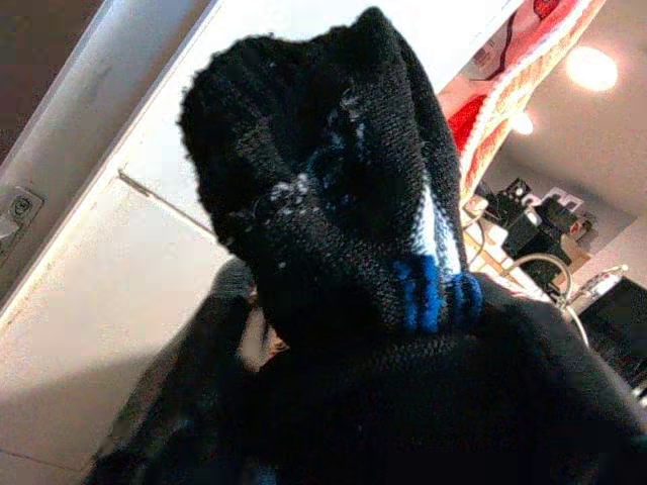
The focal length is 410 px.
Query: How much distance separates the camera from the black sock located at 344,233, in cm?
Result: Approx. 6.3 cm
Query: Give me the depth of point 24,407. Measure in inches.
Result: Approx. 14.1 in
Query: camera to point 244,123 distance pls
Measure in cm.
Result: Approx. 6.4 cm
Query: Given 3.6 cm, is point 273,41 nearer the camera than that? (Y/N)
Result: N
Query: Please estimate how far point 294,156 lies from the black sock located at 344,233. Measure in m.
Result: Approx. 0.015 m
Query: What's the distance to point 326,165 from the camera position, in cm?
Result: Approx. 6.5 cm
